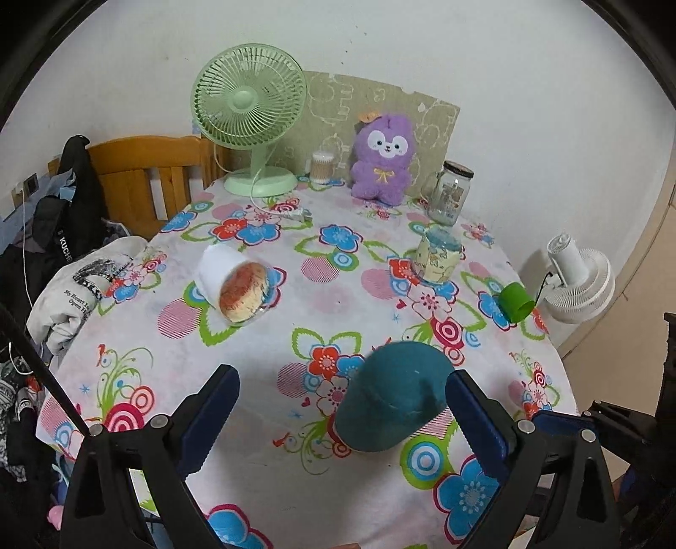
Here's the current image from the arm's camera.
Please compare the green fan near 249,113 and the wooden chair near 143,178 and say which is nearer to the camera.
the green fan
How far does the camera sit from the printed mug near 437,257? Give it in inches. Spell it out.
fourteen inches
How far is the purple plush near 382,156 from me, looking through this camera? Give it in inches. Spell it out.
twenty inches
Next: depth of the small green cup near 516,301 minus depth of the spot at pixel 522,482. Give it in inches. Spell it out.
eleven inches
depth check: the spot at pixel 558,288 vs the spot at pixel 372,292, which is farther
the spot at pixel 558,288
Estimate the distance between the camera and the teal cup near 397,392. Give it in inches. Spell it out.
five inches
